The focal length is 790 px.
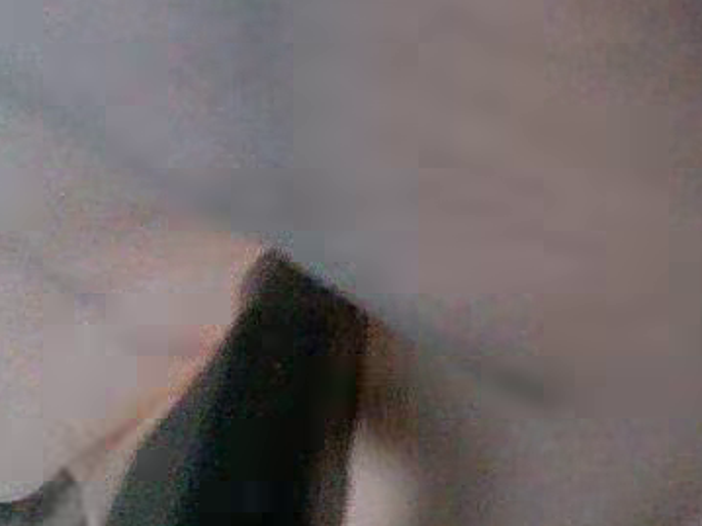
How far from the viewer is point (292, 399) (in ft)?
0.207

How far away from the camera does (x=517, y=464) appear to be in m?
0.070

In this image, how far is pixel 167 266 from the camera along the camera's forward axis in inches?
3.83

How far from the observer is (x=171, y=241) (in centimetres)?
9.3

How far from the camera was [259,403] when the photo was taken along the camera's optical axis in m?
0.063

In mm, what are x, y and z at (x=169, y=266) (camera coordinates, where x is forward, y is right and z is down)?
(97, -22, 0)

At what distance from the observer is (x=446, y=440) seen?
0.073 m

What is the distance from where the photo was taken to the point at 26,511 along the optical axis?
2.298 ft

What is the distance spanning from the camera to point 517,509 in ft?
0.232

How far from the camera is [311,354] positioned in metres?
0.067
